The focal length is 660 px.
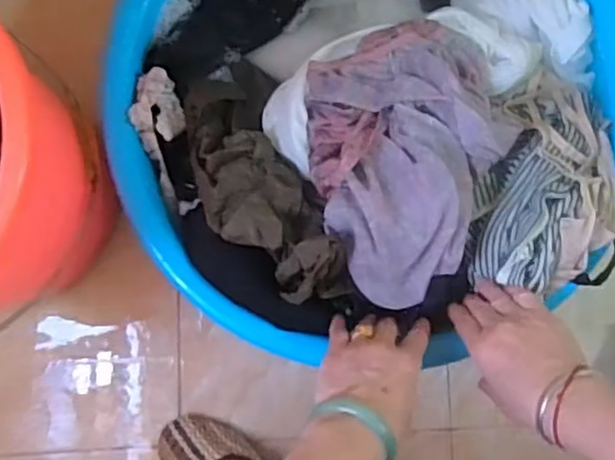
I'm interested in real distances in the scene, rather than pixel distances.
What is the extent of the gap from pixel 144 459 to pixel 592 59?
635 mm

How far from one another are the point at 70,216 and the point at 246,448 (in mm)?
312

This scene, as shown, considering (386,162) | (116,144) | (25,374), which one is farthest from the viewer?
(25,374)

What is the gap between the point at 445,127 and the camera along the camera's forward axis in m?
0.558

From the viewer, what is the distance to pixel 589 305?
2.378ft

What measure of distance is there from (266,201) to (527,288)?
0.233m

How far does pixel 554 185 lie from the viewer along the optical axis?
0.553 m

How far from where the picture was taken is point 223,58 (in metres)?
0.640

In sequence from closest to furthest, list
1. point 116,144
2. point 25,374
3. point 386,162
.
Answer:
point 386,162 < point 116,144 < point 25,374

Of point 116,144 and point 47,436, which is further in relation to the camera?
point 47,436

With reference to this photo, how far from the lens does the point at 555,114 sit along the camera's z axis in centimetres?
59.9

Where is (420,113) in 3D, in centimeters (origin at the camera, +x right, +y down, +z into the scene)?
(9.8, -10.0, 55.4)

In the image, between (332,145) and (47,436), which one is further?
(47,436)

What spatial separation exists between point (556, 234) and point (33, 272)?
16.92 inches

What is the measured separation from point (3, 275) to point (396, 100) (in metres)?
0.333

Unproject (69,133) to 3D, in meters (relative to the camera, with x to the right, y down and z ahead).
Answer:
(-0.212, -0.090, 0.631)

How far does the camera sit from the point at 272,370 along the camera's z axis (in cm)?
75.8

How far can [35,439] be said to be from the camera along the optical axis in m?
0.784

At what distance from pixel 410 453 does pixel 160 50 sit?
499mm

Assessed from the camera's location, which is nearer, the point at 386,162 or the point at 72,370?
the point at 386,162

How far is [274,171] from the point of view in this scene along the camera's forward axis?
58.4 cm

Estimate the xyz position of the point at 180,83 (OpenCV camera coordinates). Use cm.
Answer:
(-11.4, -13.6, 62.3)

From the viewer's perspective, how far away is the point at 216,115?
0.620 metres
